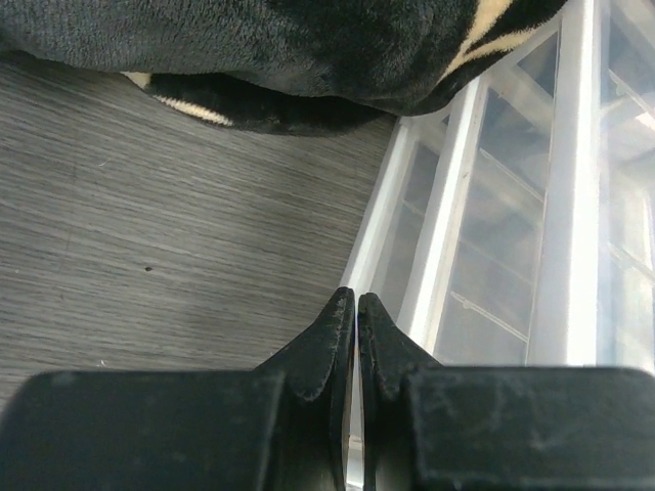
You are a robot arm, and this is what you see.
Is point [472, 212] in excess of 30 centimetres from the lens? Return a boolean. false
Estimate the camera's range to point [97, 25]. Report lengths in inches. around 6.1 inches
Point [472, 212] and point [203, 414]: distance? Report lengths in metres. around 0.180 metres
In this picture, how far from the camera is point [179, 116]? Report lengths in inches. around 8.9 inches
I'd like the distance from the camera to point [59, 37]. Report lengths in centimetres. around 15.7 centimetres
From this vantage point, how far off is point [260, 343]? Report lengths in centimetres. around 21.1 centimetres
